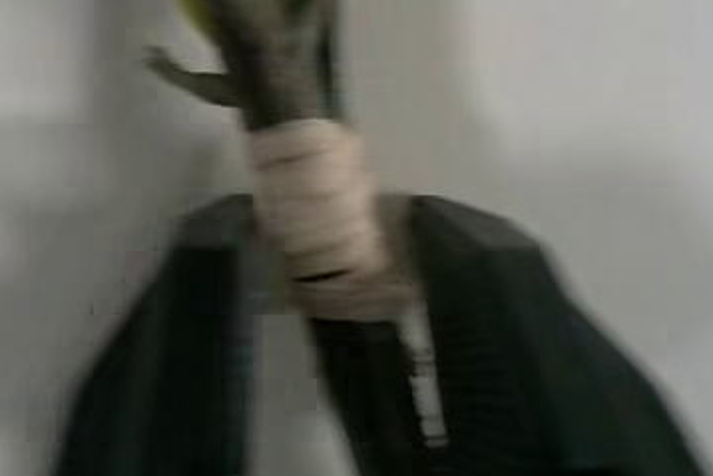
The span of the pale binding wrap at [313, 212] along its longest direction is 1.0 in.
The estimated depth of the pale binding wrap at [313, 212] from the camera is 3.7 in.
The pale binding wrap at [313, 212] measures 0.5 in across.
